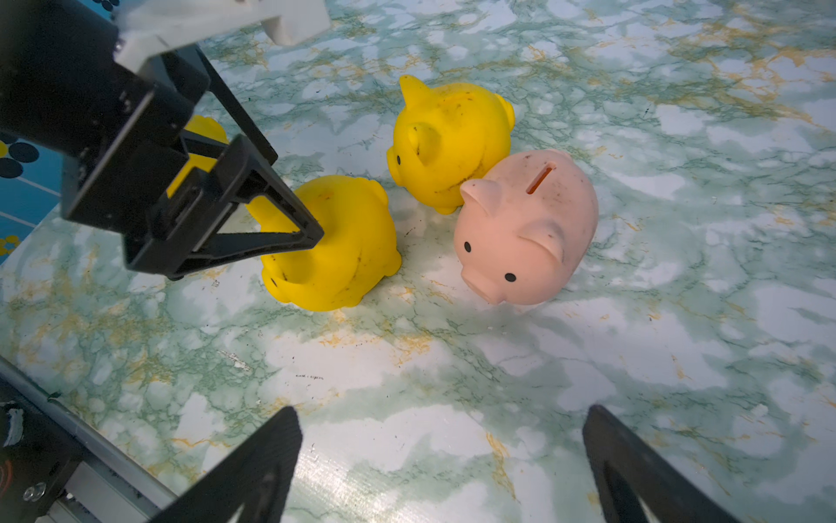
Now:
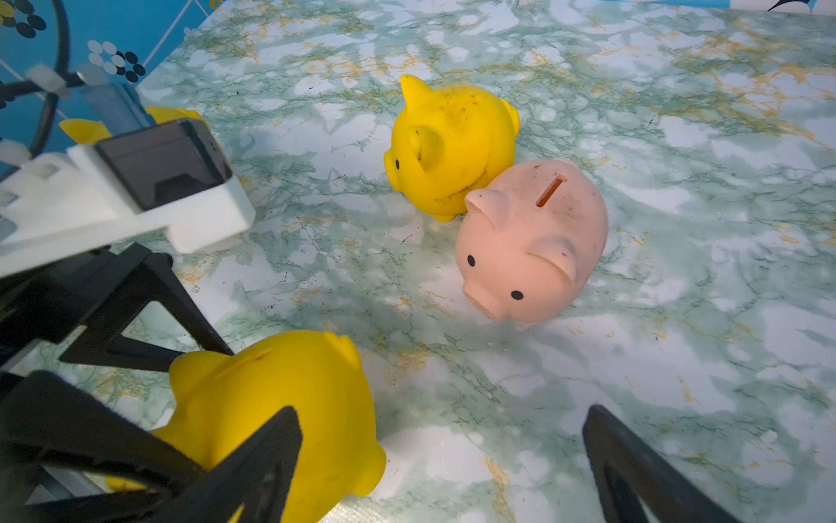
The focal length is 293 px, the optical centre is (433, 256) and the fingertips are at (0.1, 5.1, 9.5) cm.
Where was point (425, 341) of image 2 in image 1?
[428, 326]
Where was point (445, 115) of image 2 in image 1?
[442, 112]
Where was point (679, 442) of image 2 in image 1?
[671, 416]
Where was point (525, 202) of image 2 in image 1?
[516, 189]
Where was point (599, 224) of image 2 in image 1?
[587, 209]
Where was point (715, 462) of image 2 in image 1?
[706, 434]
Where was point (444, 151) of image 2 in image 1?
[441, 145]
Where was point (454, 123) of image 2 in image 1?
[450, 119]
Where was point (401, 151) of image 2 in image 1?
[401, 147]
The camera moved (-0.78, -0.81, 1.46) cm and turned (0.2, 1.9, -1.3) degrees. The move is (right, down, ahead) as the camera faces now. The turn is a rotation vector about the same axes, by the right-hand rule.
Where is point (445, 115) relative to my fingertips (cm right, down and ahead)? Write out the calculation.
In image 1: (442, 112)
Lens distortion: small
With the camera's turn undone = (442, 112) rotated by (-0.2, -1.9, 1.3) degrees = (436, 113)
Shift in x = 436 - 445 = -9 px, too small to triangulate
Depth by eye ≈ 22.9 cm
Right of the camera ≈ 0.9 cm
Down from the camera ≈ -10.3 cm
Offset = (right, down, depth) - fingertips = (0.9, -10.3, 22.9) - (0.1, 5.1, 9.5) = (0.8, -15.4, 13.4) cm
Is that point where the fingertips would close? no
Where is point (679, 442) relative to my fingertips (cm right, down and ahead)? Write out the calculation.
In image 1: (671, 416)
Lens distortion: small
With the camera's turn undone = (671, 416) rotated by (-0.2, -1.9, 1.3) degrees = (652, 418)
Shift in x = 652 - 679 = -27 px
Pixels from centre = 652 - 433 = 219 px
Depth = (focal length × move right - pixels from centre × move ahead) / shift = (293 × (-0.78) - 219 × 1.46) / (-27) = (-228.54 - 319.74) / (-27) = -548.28 / (-27) = 20.3 cm
Right of the camera ≈ 17.0 cm
Down from the camera ≈ 12.2 cm
Offset = (right, down, depth) - fingertips = (17.0, 12.2, 20.3) - (0.1, 5.1, 9.5) = (16.9, 7.1, 10.8) cm
Is that point where the fingertips would close? no
